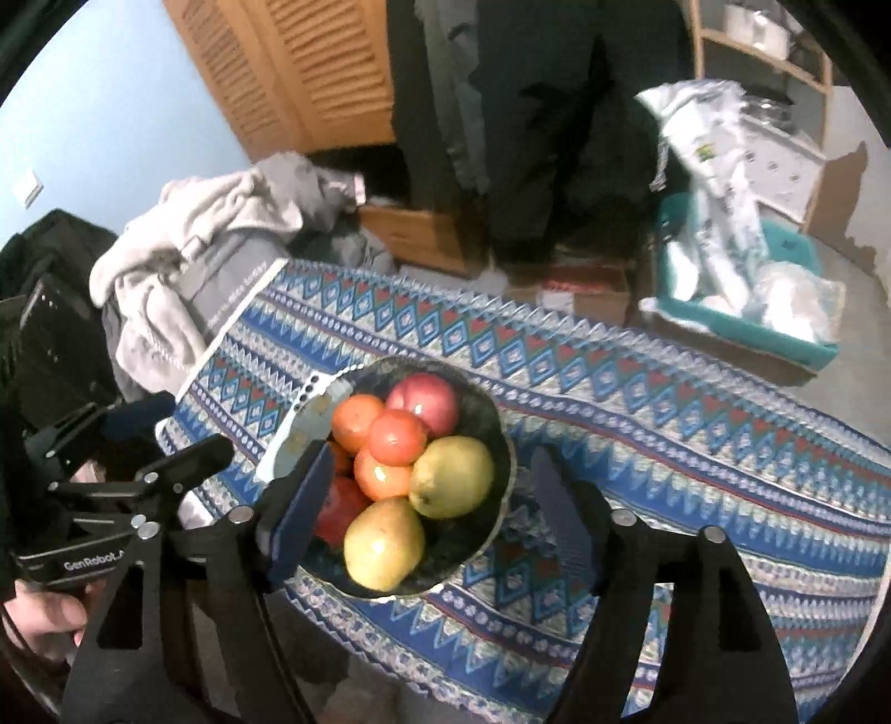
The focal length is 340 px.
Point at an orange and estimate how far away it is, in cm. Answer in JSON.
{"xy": [354, 416], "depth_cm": 33.4}
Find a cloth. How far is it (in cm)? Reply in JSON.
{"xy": [679, 436], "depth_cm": 26.6}
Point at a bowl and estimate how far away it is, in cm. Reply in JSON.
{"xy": [456, 541], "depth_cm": 25.2}
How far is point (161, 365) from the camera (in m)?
0.452
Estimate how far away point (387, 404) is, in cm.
33.0
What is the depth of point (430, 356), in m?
0.406
